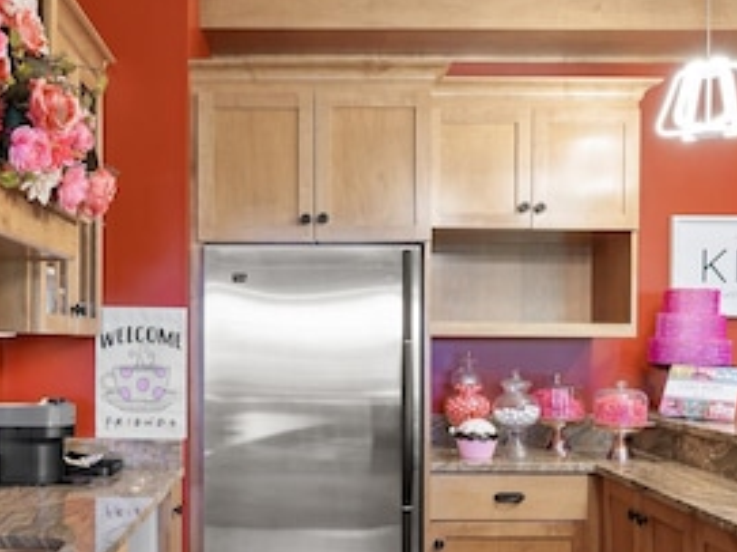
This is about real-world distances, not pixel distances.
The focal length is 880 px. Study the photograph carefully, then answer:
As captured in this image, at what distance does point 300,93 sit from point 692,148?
6.73 feet

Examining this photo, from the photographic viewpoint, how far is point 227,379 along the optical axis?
10.5 ft

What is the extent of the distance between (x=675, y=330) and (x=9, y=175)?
3.17 meters

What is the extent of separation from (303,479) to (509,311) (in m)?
1.40

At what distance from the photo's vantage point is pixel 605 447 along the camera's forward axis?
3.93 metres

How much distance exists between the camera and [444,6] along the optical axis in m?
3.87

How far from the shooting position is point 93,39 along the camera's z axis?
2.92 meters

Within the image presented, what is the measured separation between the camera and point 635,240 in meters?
3.77

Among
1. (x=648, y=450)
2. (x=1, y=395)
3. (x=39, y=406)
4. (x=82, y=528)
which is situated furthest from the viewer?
(x=648, y=450)

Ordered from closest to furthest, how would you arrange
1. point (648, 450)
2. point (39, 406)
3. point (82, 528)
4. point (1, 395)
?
1. point (82, 528)
2. point (39, 406)
3. point (1, 395)
4. point (648, 450)

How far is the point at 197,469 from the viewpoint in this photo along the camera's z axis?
3.18 metres

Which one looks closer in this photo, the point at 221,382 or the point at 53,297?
the point at 53,297

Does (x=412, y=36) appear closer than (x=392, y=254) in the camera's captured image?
No

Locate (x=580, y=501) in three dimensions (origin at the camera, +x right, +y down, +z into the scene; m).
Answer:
(0.81, 0.88, 3.39)

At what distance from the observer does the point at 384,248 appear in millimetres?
3310

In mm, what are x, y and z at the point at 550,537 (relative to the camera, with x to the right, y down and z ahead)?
(697, 1014, 3374)

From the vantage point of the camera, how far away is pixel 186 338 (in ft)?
10.6

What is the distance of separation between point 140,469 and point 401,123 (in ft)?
5.37

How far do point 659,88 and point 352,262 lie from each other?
2006mm

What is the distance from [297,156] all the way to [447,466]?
1.32m

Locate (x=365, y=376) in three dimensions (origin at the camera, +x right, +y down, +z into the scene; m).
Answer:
(-0.02, 0.38, 3.23)

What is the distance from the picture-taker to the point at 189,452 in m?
3.20

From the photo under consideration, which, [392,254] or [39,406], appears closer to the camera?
[39,406]
